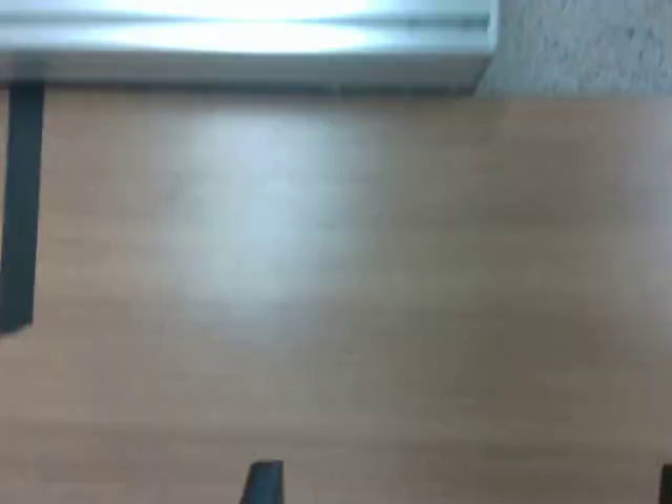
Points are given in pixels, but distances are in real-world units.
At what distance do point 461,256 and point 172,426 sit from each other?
21.2 cm

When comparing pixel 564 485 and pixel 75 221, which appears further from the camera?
pixel 75 221

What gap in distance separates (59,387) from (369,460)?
0.664 ft

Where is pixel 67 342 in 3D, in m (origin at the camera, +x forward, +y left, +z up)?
(0.416, 0.172, -0.057)

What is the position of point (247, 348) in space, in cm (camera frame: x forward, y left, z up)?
(40.9, 5.6, -6.0)

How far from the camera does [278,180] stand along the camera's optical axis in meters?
0.416

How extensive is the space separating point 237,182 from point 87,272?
0.113m

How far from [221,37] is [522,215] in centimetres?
21.1

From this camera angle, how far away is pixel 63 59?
380 millimetres

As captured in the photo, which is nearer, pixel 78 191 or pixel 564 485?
pixel 564 485

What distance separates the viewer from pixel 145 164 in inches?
16.57

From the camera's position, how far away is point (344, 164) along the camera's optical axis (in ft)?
1.359

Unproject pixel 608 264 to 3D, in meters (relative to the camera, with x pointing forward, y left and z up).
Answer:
(0.401, -0.169, -0.006)

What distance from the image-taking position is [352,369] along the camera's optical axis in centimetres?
40.4

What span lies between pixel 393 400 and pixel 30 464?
0.764 ft

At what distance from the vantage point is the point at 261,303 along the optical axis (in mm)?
410

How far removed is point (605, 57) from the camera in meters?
1.134

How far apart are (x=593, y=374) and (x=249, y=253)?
0.226m

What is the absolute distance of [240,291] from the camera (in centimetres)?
41.2

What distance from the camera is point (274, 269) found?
16.20 inches
